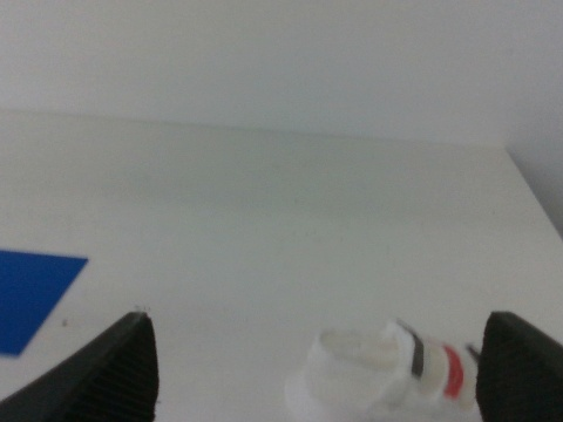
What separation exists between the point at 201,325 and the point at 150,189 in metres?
0.194

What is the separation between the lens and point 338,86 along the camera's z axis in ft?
1.980

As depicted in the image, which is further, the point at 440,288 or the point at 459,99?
the point at 459,99

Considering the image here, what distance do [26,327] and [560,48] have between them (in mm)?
570

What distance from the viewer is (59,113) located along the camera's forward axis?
2.109 ft

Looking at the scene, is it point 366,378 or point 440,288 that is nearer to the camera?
point 366,378

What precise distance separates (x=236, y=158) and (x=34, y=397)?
1.617 ft

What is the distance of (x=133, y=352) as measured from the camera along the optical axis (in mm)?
100

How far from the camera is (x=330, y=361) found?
0.937 feet

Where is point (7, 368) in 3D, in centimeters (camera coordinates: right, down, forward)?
(-15.6, 9.0, 30.3)

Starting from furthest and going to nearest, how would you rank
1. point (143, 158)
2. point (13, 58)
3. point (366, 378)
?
point (13, 58)
point (143, 158)
point (366, 378)

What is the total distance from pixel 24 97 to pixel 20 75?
27mm

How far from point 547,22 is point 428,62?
0.406 ft

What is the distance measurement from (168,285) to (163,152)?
23.0 centimetres

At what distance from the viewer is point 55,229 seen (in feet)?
1.411

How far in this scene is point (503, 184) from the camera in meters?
0.545

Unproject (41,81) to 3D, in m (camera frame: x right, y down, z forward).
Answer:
(-0.280, -0.151, 0.624)

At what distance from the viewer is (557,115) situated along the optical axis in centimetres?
60.5

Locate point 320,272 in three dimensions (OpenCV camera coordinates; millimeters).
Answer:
(29, 46, 396)

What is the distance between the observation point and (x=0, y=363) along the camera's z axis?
1.005 feet

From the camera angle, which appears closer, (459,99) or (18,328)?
(18,328)

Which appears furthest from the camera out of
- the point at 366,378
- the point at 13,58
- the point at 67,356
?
the point at 13,58

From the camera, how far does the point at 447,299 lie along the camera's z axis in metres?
0.379
